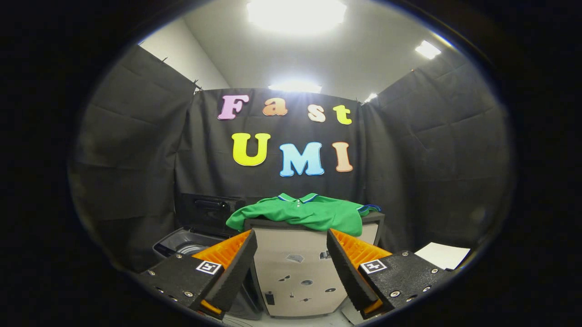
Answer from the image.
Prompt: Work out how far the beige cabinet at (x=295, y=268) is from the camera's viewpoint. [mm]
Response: 314 millimetres

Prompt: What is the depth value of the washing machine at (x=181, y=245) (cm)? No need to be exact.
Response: 44 centimetres

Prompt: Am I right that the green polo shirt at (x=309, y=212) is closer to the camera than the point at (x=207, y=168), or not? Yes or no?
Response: yes

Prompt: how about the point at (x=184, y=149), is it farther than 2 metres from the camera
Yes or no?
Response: no

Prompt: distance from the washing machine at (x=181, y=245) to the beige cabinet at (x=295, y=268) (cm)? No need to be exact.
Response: 55 centimetres

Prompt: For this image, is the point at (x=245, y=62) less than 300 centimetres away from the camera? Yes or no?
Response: yes

